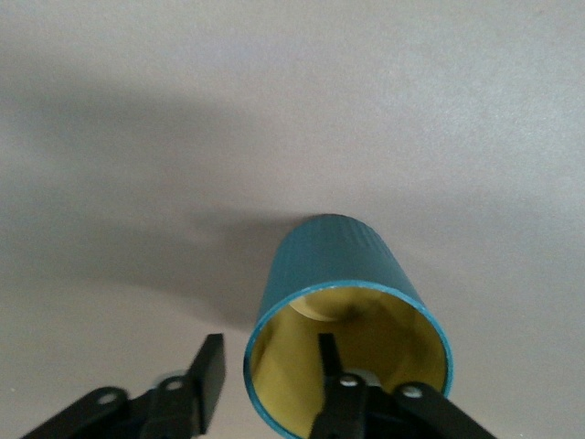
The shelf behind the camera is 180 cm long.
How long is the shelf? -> 180 cm.
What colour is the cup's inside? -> The inside of the cup is yellow.
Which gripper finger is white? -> Neither is white; both visible gripper fingers are black.
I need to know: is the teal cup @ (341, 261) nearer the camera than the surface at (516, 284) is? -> Yes
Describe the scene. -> A teal cup with a yellow interior sits on a plain, pale surface, its open end facing the camera. Two black gripper fingers reach in from the bottom edge, one of them overlapping the cup's opening. Soft shadows spread across the surface to the left.
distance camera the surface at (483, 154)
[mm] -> Roughly 200 mm
